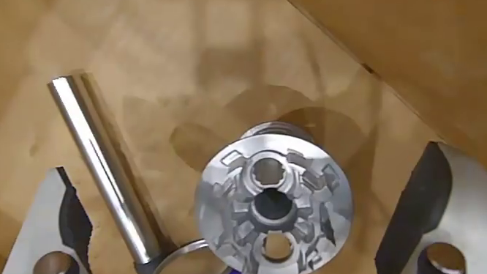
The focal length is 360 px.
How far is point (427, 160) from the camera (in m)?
0.10
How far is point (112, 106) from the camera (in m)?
0.18
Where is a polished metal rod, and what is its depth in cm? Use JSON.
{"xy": [74, 99], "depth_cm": 17.1}
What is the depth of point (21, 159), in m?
0.19
